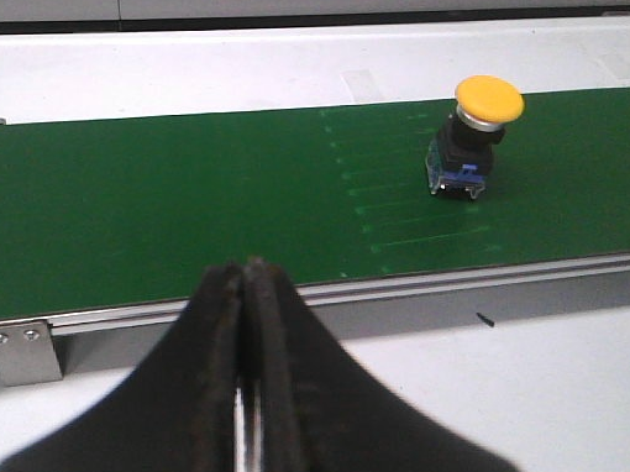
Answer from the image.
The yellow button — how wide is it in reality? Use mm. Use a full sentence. Edge to edge, the yellow button spans 36 mm.
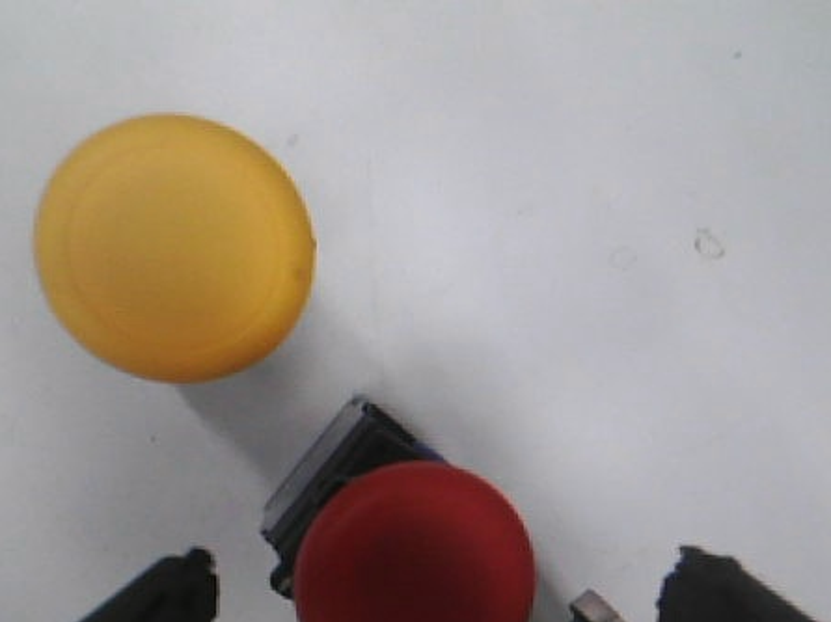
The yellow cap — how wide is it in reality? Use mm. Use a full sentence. Edge to edge, the yellow cap spans 38 mm.
